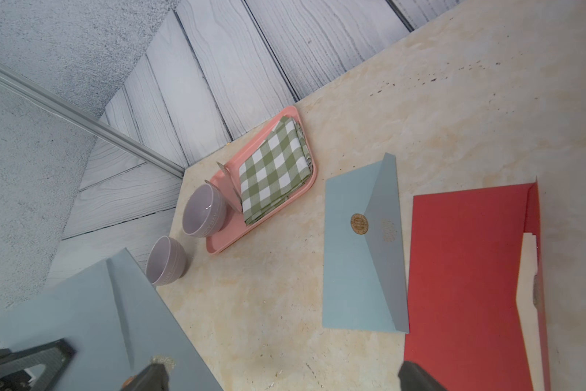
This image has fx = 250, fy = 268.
the held envelope near <108, 329> approach depth from the jaw tips: 8 centimeters
sideways alignment to the held envelope near <108, 329>: Left 14 centimeters
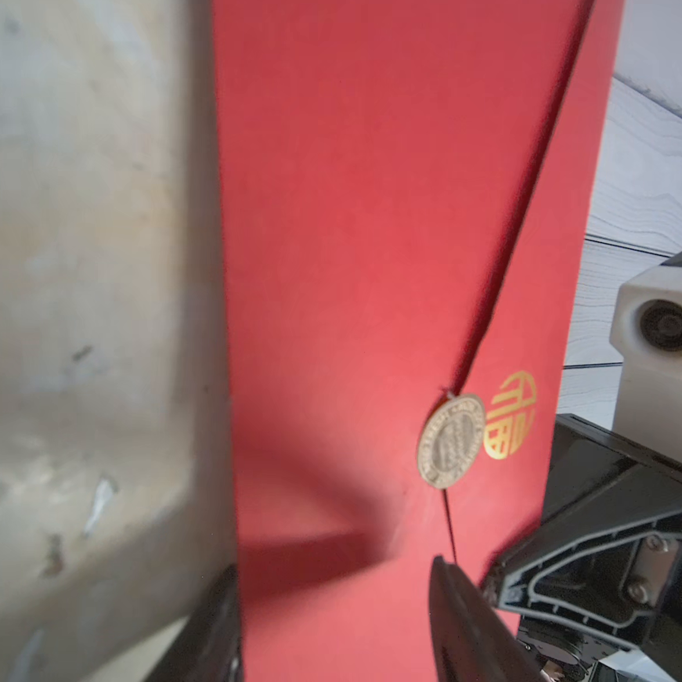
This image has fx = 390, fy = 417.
the gold seal near <453, 440> approach depth from the jaw tips: 2 centimeters
sideways alignment to the gold seal near <453, 440>: Right 3 centimeters
